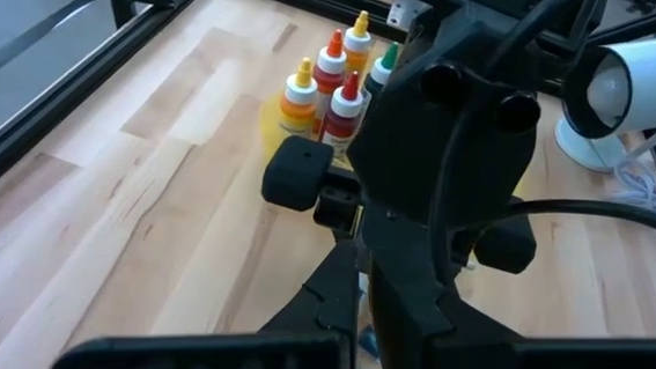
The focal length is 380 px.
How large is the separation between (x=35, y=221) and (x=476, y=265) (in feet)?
1.325

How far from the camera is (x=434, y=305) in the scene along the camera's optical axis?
0.068 meters

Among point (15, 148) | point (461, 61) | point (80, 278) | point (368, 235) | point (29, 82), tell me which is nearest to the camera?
point (461, 61)

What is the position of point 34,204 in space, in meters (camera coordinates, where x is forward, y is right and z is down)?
(0.323, -0.253, 0.017)

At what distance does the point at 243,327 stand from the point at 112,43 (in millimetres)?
365

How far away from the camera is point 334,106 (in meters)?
0.341

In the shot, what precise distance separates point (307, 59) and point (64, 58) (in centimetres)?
178.4

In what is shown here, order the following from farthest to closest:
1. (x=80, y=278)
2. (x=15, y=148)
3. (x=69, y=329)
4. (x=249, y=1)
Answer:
1. (x=249, y=1)
2. (x=15, y=148)
3. (x=80, y=278)
4. (x=69, y=329)

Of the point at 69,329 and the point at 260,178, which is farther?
the point at 260,178

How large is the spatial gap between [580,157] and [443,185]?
0.482 metres

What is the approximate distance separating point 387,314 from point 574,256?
1.374ft

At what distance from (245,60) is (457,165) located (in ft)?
1.395

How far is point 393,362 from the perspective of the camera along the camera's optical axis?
0.252ft

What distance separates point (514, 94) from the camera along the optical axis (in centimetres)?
11.7

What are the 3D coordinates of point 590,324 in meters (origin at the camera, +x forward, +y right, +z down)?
(0.358, 0.259, 0.138)

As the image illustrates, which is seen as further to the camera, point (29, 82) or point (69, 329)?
point (29, 82)

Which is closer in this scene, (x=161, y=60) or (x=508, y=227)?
(x=508, y=227)

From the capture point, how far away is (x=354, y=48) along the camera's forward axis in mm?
404

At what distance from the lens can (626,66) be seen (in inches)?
15.58

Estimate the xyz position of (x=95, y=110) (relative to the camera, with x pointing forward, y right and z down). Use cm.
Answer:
(39.7, -24.5, -7.8)

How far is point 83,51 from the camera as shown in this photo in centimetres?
167.8

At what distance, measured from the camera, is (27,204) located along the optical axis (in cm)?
32.2

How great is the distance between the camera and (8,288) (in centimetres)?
28.0
